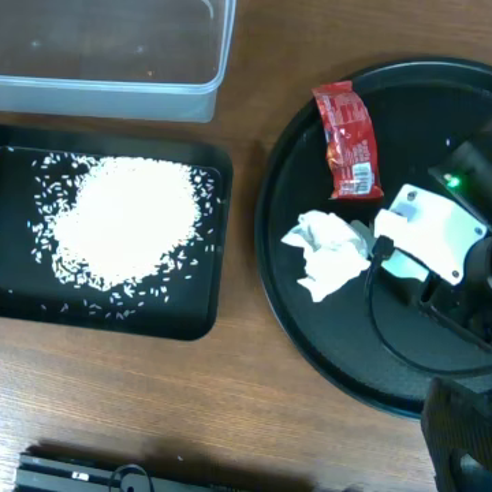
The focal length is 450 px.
| the red sauce packet - width (centimetres) | 4 |
| the red sauce packet span (centimetres) | 12 |
| range the white tissue seen at column 336, row 248 to the red sauce packet seen at column 351, row 155 (centimetres) | 9 |
